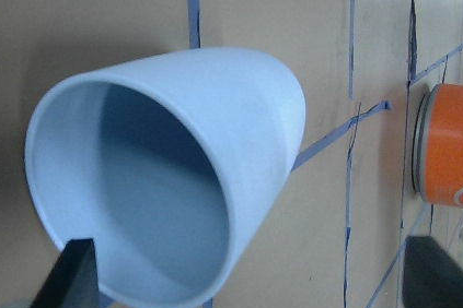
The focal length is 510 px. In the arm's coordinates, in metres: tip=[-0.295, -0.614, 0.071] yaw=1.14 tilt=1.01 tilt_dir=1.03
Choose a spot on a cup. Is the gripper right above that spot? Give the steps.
Cup: pixel (146, 190)
Where the gripper would land: (96, 196)
Gap right in the image ≈ 0.024 m
Gap up in the image ≈ -0.006 m
Image right, in the arm's axes = (cos(yaw), sin(yaw)) = (cos(1.14), sin(1.14)) = (0.418, 0.909)
Image up, in the arm's axes = (-sin(yaw), cos(yaw)) = (-0.909, 0.418)
Move = gap right * image right + gap up * image up = 0.024 * (0.418, 0.909) + (-0.006) * (-0.909, 0.418) = (0.015, 0.019) m
Goal = tip + move = (-0.295, -0.614) + (0.015, 0.019) = (-0.280, -0.595) m
Distance to move = sqrt(0.015^2 + 0.019^2) = 0.024 m
Lined up (within 0.02 m)? 0.024 >= 0.02, so no
